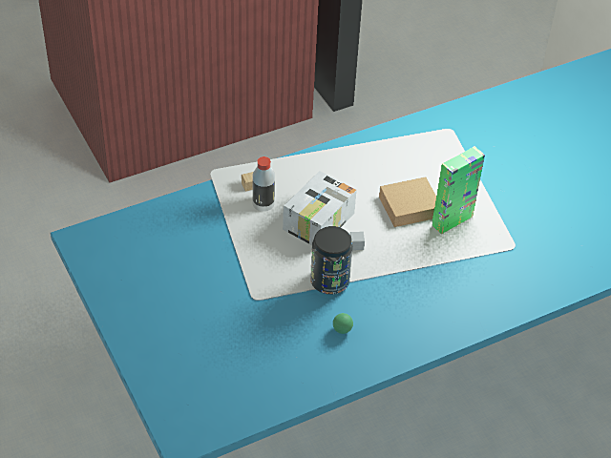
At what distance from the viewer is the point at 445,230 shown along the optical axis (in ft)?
8.884

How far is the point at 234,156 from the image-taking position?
3.892 metres

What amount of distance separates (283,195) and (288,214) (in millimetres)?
132

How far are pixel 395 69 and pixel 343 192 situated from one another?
162.5cm

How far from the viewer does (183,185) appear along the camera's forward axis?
3793 mm

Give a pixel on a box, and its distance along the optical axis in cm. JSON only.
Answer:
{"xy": [457, 189], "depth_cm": 262.7}

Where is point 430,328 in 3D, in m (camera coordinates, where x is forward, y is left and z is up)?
(2.528, -0.260, -0.208)

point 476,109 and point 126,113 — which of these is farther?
point 126,113

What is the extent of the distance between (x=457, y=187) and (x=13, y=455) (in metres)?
1.359

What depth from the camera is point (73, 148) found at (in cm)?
389.1

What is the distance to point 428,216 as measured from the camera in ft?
8.944

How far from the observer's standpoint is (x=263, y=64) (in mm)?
3749

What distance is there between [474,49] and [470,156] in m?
1.788

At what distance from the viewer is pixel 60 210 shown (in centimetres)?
370.2

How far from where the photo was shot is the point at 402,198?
2.730 m

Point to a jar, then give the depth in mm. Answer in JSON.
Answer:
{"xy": [331, 260], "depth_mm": 2493}

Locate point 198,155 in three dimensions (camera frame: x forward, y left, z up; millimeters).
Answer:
(3889, 345, 237)

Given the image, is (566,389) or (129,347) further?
(566,389)

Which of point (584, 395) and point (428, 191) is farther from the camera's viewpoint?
point (584, 395)
